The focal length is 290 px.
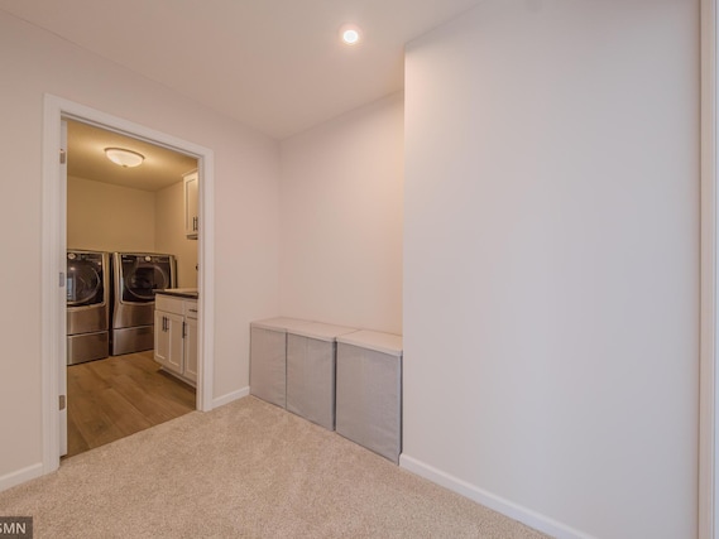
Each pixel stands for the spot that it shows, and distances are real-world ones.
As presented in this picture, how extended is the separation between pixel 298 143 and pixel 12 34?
1.82 metres

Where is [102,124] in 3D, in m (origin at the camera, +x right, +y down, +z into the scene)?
(-1.63, -0.92, 1.81)

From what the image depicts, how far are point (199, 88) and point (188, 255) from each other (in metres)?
2.91

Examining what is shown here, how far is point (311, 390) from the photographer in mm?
2219

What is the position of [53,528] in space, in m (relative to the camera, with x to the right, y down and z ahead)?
(-1.34, 1.13, 1.24)

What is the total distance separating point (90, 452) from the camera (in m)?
1.77

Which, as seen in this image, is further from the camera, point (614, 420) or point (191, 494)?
point (191, 494)

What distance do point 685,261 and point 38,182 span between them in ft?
9.87

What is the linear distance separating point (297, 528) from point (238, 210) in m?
2.27

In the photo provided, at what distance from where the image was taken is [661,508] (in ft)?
3.65

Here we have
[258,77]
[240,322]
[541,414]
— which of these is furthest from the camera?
[240,322]

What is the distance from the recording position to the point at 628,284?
1.16 metres

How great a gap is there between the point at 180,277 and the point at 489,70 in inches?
191

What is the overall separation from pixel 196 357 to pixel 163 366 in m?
0.91

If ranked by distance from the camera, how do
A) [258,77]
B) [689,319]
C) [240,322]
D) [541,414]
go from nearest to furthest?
[689,319] < [541,414] < [258,77] < [240,322]

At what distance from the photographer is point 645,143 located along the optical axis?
1.13 meters

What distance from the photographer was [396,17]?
155cm

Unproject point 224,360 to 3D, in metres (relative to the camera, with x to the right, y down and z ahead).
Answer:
(-1.16, 0.78, 2.47)

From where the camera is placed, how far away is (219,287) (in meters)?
2.44

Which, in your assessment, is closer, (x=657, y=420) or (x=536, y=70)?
(x=657, y=420)

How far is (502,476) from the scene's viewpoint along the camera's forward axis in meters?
1.42

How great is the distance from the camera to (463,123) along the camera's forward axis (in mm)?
1544

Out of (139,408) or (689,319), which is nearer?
(689,319)
